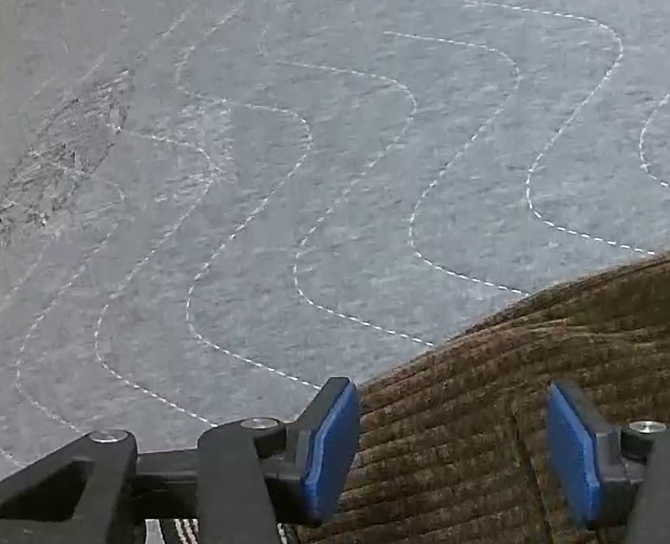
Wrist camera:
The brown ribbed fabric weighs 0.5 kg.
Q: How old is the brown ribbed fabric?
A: The photo can't show how old the brown ribbed fabric is.
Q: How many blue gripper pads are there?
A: Two blue pads.
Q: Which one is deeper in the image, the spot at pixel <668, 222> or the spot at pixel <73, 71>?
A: the spot at pixel <73, 71>
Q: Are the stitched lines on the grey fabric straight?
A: No, the stitched lines on the grey fabric are wavy.
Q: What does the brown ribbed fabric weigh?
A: The brown ribbed fabric weighs 0.5 kg.
